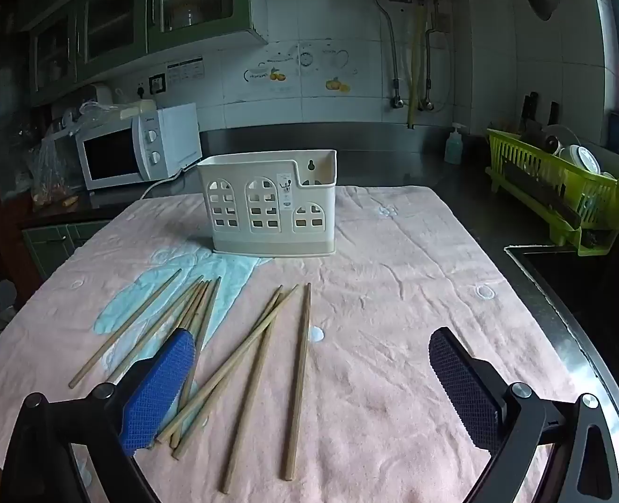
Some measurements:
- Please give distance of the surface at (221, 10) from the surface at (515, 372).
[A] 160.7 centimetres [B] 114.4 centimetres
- B
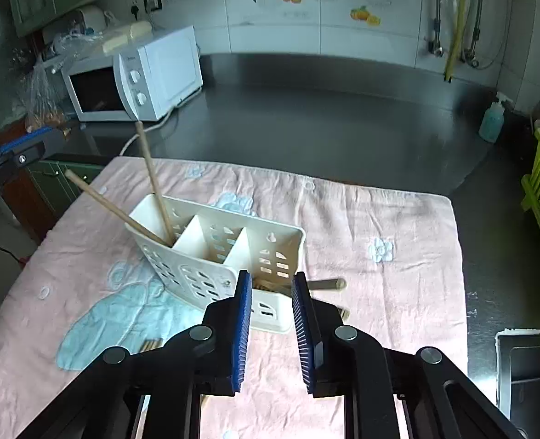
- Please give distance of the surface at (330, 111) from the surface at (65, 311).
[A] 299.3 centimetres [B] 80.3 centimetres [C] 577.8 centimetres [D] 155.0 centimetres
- B
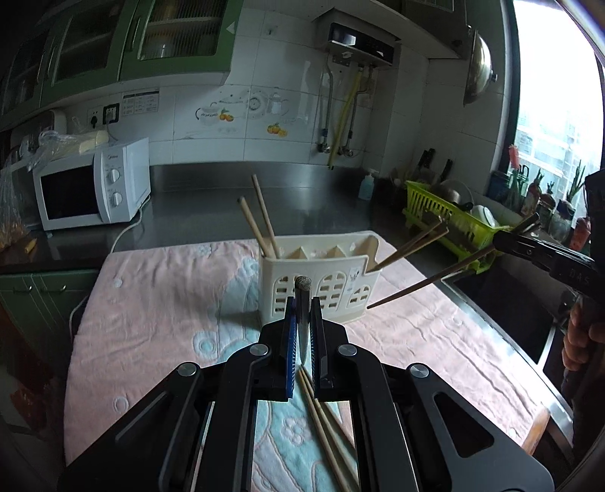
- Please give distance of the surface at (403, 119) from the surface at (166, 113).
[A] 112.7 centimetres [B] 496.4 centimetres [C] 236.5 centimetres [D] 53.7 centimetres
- A
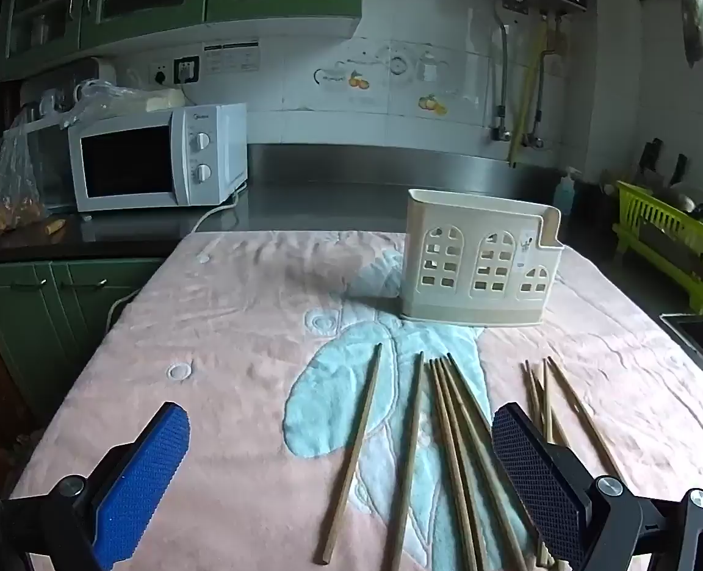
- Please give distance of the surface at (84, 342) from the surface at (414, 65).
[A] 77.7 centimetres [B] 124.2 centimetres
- B
